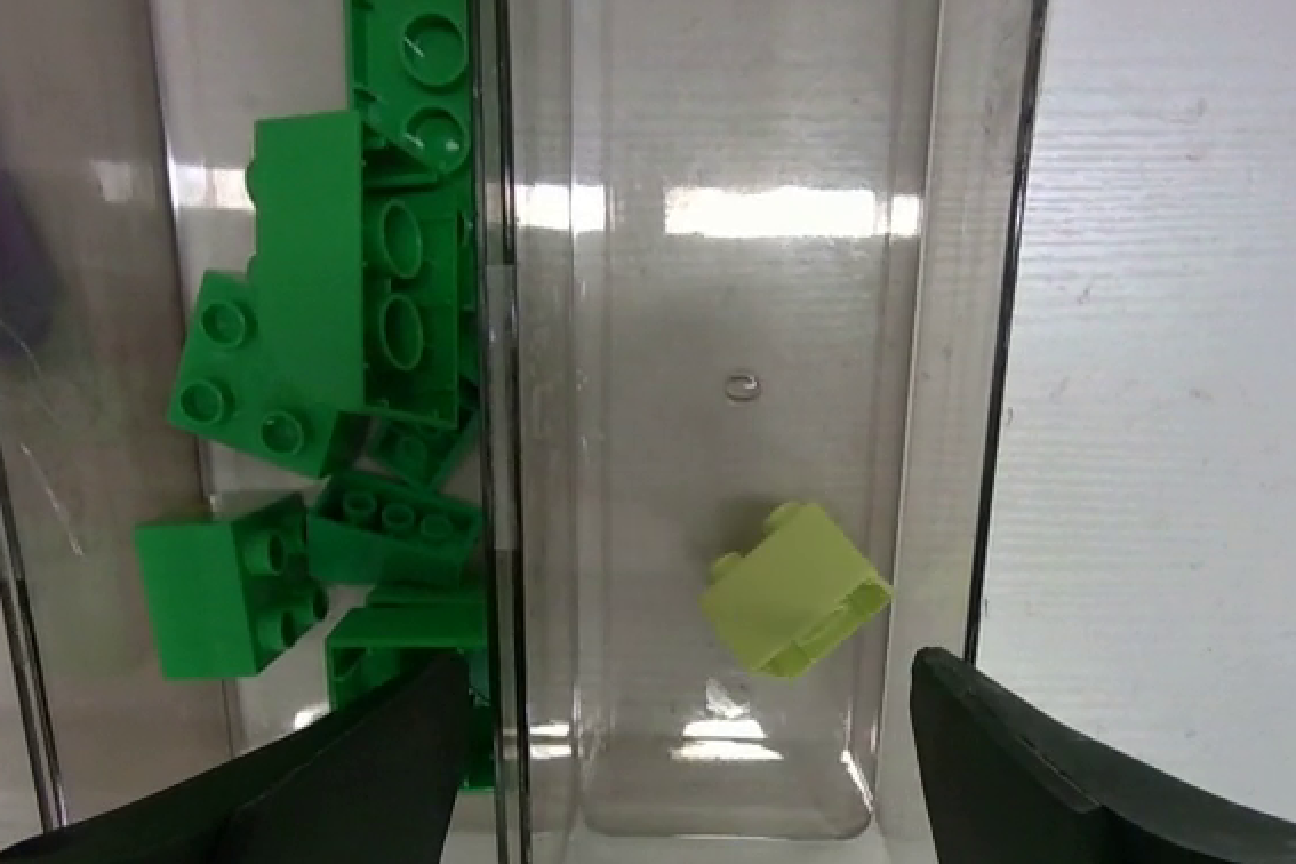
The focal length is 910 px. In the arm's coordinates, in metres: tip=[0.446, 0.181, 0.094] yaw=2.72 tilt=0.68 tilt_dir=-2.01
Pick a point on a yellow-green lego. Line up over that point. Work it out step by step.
Yellow-green lego: pixel (789, 600)
Spot straight below the gripper: (694, 591)
Offset right in the image ≈ 0.020 m
Offset up in the image ≈ 0.002 m
Image right, in the arm's axes = (cos(yaw), sin(yaw)) = (cos(2.72), sin(2.72)) = (-0.912, 0.409)
Image up, in the arm's axes = (-sin(yaw), cos(yaw)) = (-0.409, -0.912)
Move = offset right * image right + offset up * image up = 0.020 * (-0.912, 0.409) + 0.002 * (-0.409, -0.912) = (-0.019, 0.006) m
Goal = tip + move = (0.446, 0.181) + (-0.019, 0.006) = (0.427, 0.187) m
Distance to move = sqrt((-0.019)^2 + 0.006^2) = 0.01992 m
Lined up already (within 0.02 m)? 0.01992 < 0.02, so yes
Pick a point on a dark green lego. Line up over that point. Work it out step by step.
Dark green lego: pixel (236, 595)
Spot straight below the gripper: (694, 591)
Offset right in the image ≈ -0.087 m
Offset up in the image ≈ 0.007 m
Image right, in the arm's axes = (cos(yaw), sin(yaw)) = (cos(2.72), sin(2.72)) = (-0.912, 0.409)
Image up, in the arm's axes = (-sin(yaw), cos(yaw)) = (-0.409, -0.912)
Move = offset right * image right + offset up * image up = -0.087 * (-0.912, 0.409) + 0.007 * (-0.409, -0.912) = (0.076, -0.042) m
Goal = tip + move = (0.446, 0.181) + (0.076, -0.042) = (0.522, 0.139) m
Distance to move = sqrt(0.076^2 + (-0.042)^2) = 0.087 m
Lined up already (within 0.02 m)? 0.087 >= 0.02, so no
